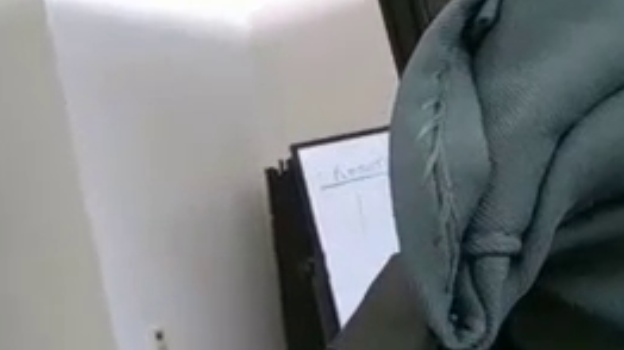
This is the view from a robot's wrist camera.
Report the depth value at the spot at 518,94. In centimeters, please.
Its depth is about 9.7 cm.
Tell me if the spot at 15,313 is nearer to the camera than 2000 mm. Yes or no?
no
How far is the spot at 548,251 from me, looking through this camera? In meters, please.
I'd say 0.100 m.
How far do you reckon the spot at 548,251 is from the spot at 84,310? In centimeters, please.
Looks like 291.7 cm.
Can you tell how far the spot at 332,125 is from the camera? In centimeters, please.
Depth: 365.7 cm.
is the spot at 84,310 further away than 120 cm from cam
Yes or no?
yes
